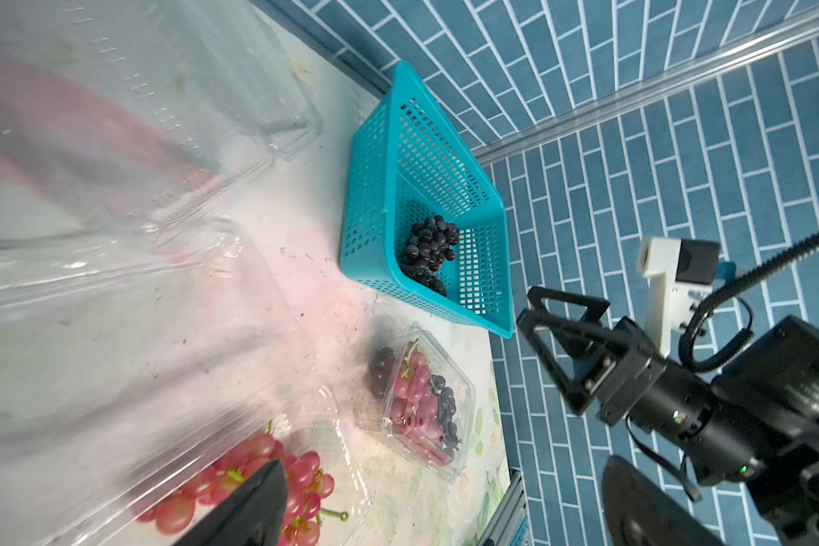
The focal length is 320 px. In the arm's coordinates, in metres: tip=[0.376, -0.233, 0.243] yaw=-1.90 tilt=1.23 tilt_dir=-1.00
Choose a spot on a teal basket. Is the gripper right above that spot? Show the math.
Teal basket: pixel (373, 180)
Spot straight below the gripper: (126, 434)
Error right in the image ≈ 0.128 m
Error up in the image ≈ 0.236 m
Image right, in the arm's axes = (cos(yaw), sin(yaw)) = (cos(-1.90), sin(-1.90)) = (-0.323, -0.946)
Image up, in the arm's axes = (-sin(yaw), cos(yaw)) = (0.946, -0.323)
Move = error right × image right + error up × image up = 0.128 × (-0.323, -0.946) + 0.236 × (0.946, -0.323) = (0.182, -0.197) m
Goal = tip + move = (0.376, -0.233) + (0.182, -0.197) = (0.558, -0.430) m
Distance to move = √(0.182² + (-0.197)²) = 0.268 m
Lined up (within 0.02 m)? 0.268 ≥ 0.02, so no
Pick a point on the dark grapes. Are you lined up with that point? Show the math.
Dark grapes: pixel (431, 250)
Spot straight below the gripper: (126, 434)
Error right in the image ≈ 0.276 m
Error up in the image ≈ 0.221 m
Image right, in the arm's axes = (cos(yaw), sin(yaw)) = (cos(-1.90), sin(-1.90)) = (-0.323, -0.946)
Image up, in the arm's axes = (-sin(yaw), cos(yaw)) = (0.946, -0.323)
Move = error right × image right + error up × image up = 0.276 × (-0.323, -0.946) + 0.221 × (0.946, -0.323) = (0.120, -0.332) m
Goal = tip + move = (0.376, -0.233) + (0.120, -0.332) = (0.496, -0.565) m
Distance to move = √(0.120² + (-0.332)²) = 0.353 m
Lined up (within 0.02 m)? 0.353 ≥ 0.02, so no
